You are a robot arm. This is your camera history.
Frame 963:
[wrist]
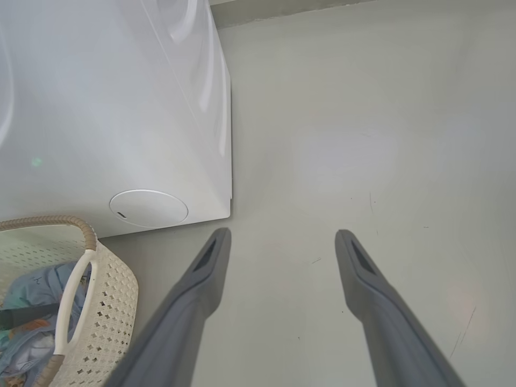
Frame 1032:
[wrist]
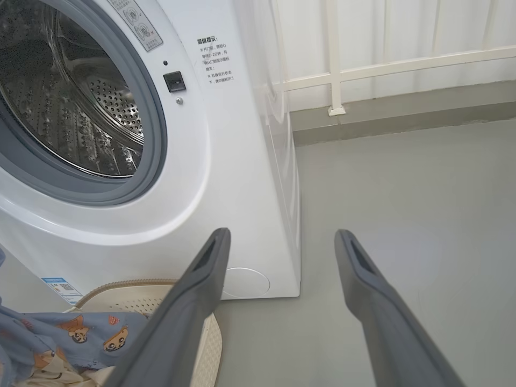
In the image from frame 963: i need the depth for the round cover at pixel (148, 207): 38.6 centimetres
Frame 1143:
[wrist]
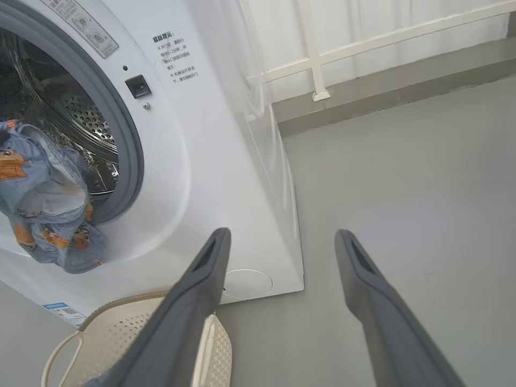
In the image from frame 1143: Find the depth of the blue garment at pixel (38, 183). 32.9 centimetres
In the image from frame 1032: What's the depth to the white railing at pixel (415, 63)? 94.2 centimetres
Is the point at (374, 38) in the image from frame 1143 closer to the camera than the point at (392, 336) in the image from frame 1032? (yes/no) no
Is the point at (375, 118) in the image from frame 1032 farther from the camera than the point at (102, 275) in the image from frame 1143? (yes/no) yes
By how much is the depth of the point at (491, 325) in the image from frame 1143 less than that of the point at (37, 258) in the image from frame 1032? 16.8 centimetres
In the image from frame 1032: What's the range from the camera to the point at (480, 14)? 83.3 centimetres
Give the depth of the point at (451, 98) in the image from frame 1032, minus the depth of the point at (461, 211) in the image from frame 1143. 44.9 centimetres
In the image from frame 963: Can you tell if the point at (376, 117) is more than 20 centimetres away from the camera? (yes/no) yes
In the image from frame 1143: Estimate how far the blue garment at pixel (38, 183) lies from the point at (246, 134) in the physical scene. 26.0 centimetres
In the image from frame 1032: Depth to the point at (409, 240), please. 58.6 centimetres
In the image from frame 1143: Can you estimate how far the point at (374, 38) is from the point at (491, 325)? 95.8 centimetres
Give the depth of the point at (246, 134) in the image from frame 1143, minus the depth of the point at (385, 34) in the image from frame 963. -34.4 centimetres
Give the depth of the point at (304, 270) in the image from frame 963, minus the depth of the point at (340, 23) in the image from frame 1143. -55.7 centimetres
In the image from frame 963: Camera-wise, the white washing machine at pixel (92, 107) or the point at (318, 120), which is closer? the white washing machine at pixel (92, 107)
